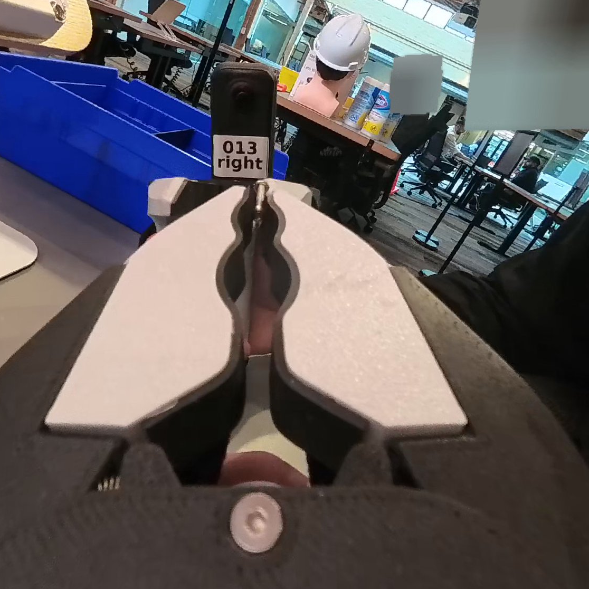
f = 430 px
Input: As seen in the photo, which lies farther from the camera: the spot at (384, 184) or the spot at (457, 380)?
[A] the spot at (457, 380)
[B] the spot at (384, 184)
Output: B
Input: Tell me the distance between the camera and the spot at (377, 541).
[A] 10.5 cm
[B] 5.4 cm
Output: B
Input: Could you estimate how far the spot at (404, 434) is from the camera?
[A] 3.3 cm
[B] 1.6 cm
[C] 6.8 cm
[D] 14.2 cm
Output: C
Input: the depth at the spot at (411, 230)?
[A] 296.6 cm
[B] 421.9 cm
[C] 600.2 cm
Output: B
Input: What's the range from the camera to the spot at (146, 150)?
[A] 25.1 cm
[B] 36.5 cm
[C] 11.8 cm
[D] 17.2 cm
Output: B
